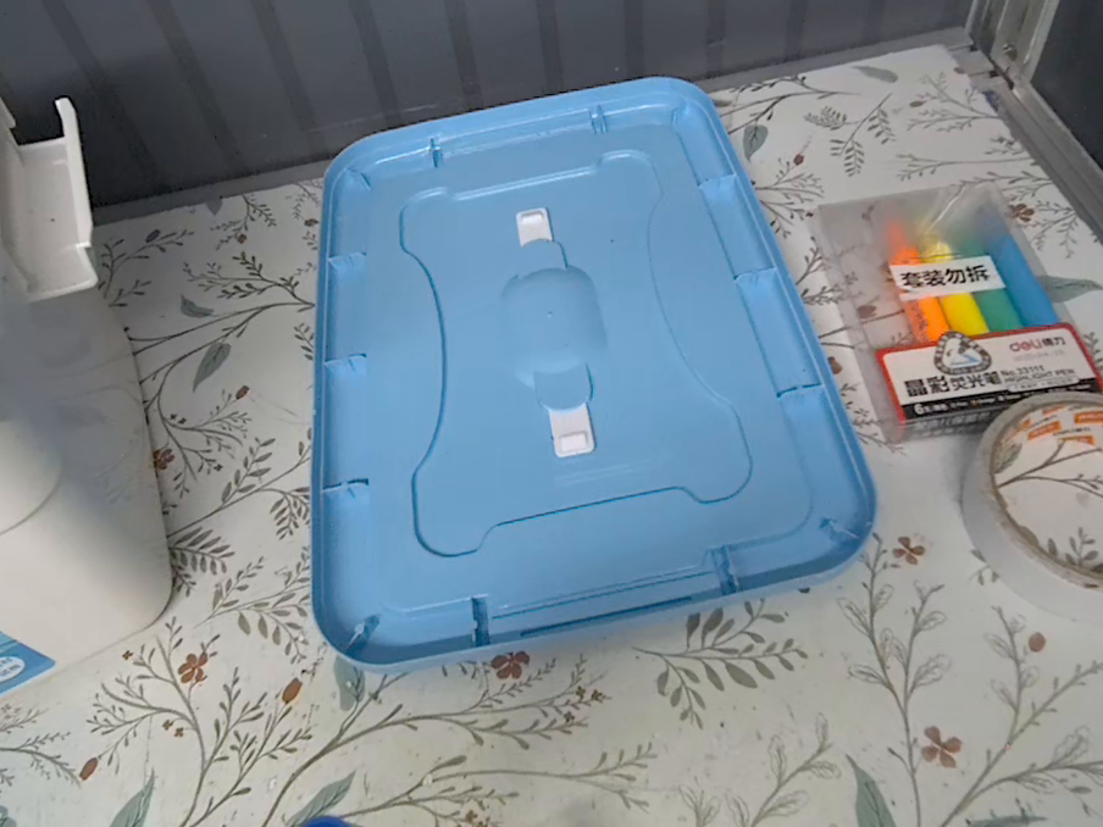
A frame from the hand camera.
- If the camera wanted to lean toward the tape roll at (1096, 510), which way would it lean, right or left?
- Right
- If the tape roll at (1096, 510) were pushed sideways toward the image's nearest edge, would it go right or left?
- Right
